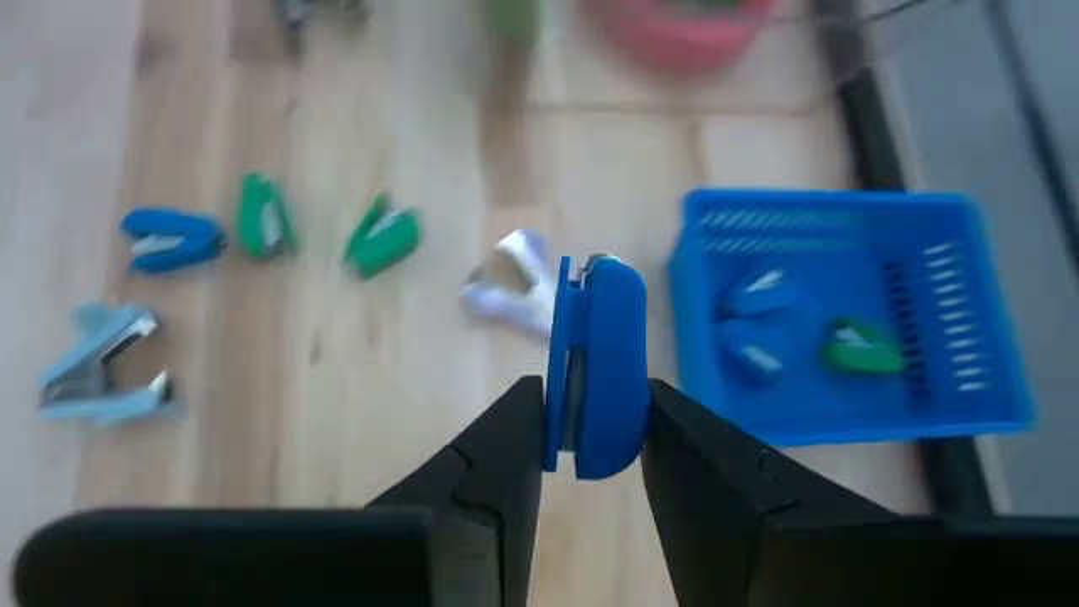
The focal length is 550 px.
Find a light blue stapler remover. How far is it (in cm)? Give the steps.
Pixel: (80, 397)
Endpoints: (106, 306), (106, 425)
Span in the image = 425 − 306 = 119 px
Real span ≈ 4.8 cm
Depth = focal length × real span ÷ span in the image = 550 × 4.8 ÷ 119 = 22.2 cm
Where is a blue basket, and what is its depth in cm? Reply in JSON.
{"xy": [882, 253], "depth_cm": 30.5}
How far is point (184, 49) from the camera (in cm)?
28.5
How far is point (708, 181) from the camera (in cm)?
31.4
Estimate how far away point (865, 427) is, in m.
0.23
